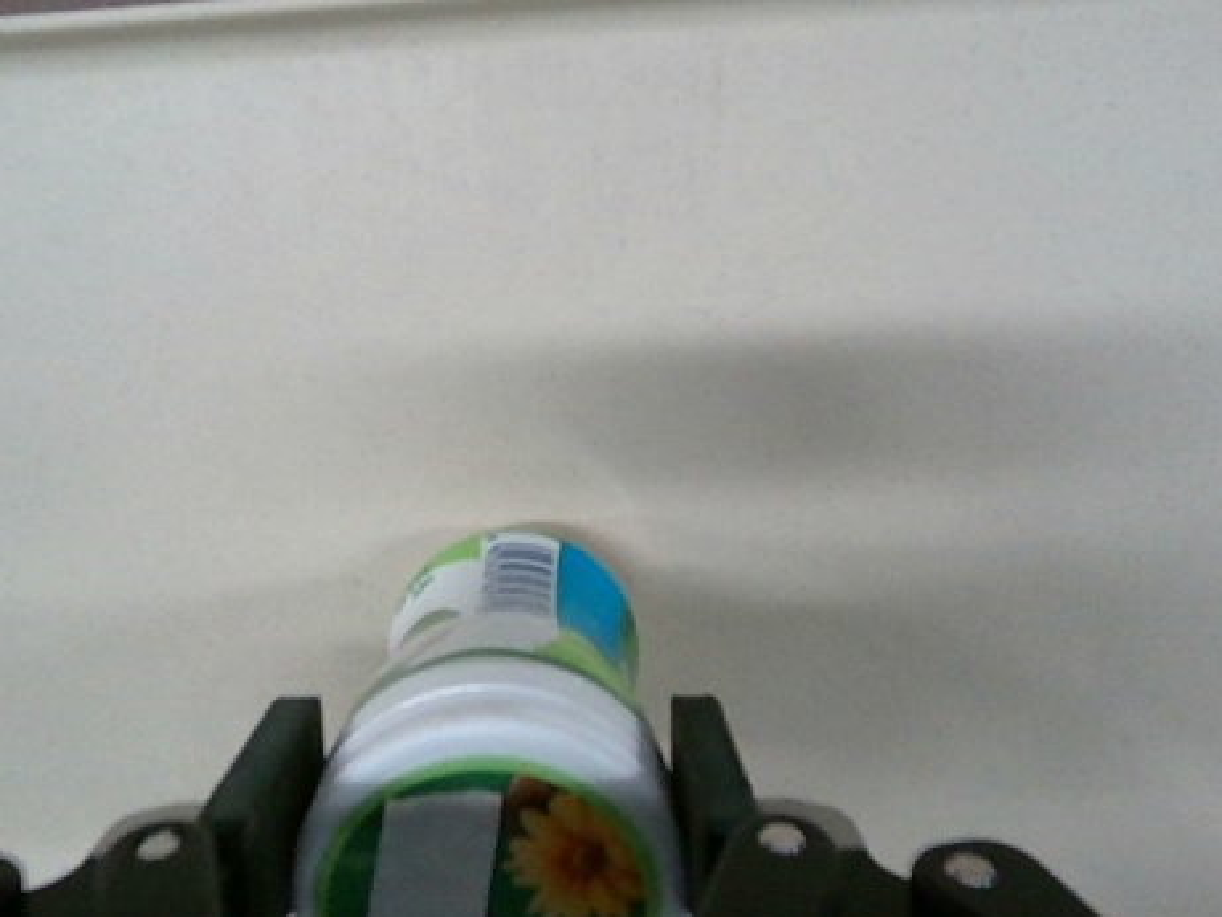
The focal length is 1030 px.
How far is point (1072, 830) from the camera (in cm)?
23.4
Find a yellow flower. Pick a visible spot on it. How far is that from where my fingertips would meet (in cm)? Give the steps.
Where the fingertips would meet: at (499, 734), depth ≈ 15.5 cm
Yellow flower: at (579, 865), depth ≈ 13.2 cm
Forward = object depth − fingertip depth = 13.2 − 15.5 = -2.3 cm
Right of the fingertips ≈ 1.2 cm
Down from the fingertips ≈ 1.0 cm
Distance = √(forward² + right² + down²) = √((-2.3)² + 1.2² + 1.0²) = 2.8 cm
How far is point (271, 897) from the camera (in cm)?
12.2
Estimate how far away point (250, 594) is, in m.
0.230
